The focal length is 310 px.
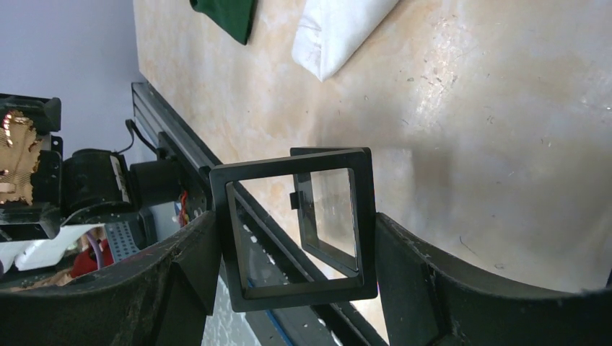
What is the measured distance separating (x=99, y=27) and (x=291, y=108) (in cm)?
53.4

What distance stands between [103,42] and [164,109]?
218 mm

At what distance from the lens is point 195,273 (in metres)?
0.105

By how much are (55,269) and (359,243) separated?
1.855 ft

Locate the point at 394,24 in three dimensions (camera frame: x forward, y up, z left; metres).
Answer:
(0.149, 0.073, -0.042)

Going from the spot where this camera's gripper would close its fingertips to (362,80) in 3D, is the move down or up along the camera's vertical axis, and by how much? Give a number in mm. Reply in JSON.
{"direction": "up", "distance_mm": 72}

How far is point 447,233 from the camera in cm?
14.8

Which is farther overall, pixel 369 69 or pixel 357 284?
pixel 369 69

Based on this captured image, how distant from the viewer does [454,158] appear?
0.138 meters

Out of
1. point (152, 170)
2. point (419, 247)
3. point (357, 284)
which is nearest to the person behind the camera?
point (419, 247)

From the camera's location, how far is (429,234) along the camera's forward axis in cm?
15.6

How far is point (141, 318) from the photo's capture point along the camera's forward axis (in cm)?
7.1

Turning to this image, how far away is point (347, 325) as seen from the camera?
9.55 inches

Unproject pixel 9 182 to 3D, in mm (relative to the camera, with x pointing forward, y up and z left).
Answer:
(141, -3, 136)

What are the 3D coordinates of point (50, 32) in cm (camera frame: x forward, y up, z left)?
(52.0, 24.0, 43.0)

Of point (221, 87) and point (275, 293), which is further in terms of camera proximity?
point (221, 87)

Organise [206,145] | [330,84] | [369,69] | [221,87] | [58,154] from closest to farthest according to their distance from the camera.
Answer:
1. [369,69]
2. [330,84]
3. [58,154]
4. [221,87]
5. [206,145]

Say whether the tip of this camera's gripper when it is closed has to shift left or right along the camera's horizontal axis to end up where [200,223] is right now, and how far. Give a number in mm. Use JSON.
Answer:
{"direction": "left", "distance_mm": 38}

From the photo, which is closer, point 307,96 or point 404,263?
point 404,263

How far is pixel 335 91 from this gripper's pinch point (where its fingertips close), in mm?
84

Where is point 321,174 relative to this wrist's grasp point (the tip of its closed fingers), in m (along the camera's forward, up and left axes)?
(0.001, 0.021, -0.011)

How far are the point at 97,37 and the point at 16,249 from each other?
38.1 cm

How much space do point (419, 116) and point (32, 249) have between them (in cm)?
53.1

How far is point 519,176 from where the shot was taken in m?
0.119

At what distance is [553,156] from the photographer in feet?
0.360

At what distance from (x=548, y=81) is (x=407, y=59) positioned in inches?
2.31

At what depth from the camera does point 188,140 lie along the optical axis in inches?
16.94
